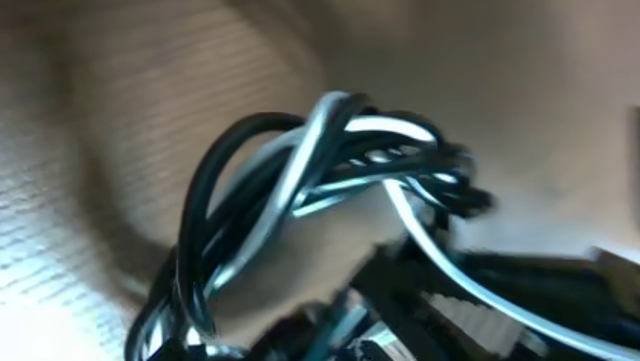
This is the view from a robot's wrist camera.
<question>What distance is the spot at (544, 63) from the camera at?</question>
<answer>344 millimeters</answer>
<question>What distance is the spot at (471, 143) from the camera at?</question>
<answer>305 millimeters</answer>
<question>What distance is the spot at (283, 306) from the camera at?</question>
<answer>223 millimeters</answer>
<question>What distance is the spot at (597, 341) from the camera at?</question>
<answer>144 millimeters</answer>
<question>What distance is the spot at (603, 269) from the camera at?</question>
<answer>172 millimeters</answer>
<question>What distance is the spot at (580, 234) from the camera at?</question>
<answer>482 millimeters</answer>
